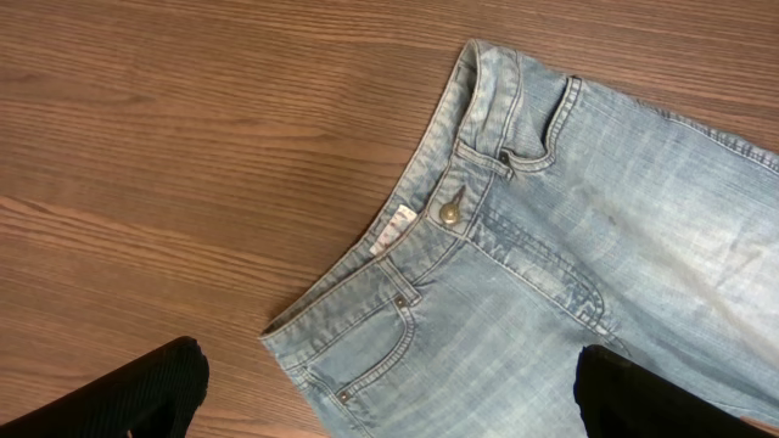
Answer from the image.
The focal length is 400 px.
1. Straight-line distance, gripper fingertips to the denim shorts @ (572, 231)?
292 mm
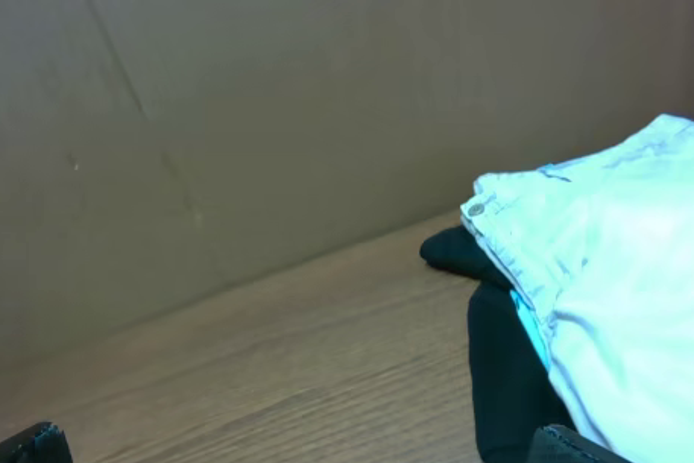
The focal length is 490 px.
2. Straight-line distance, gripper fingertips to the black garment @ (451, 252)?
425 mm
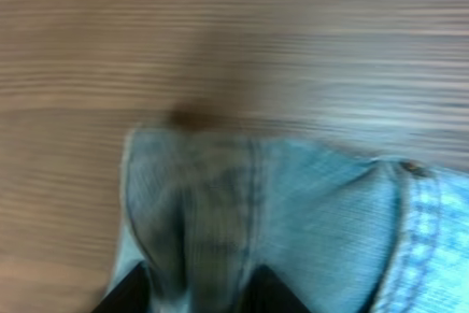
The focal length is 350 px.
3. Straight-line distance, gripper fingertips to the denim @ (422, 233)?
108 mm
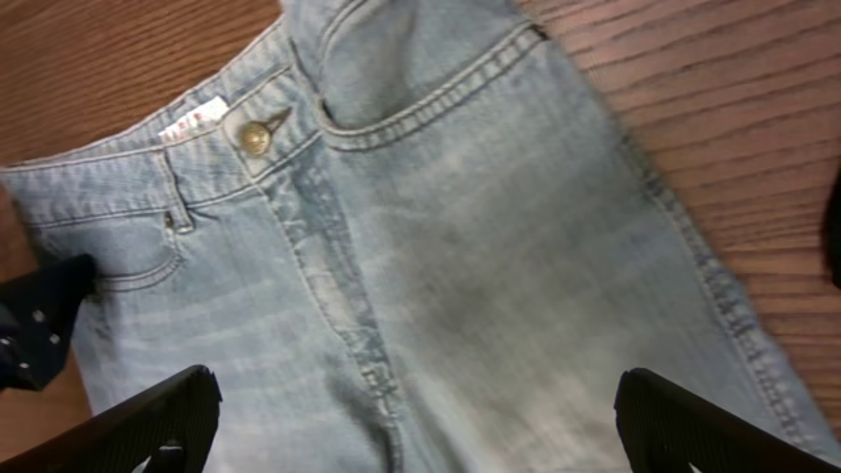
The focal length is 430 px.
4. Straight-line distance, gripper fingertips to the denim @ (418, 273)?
129 mm
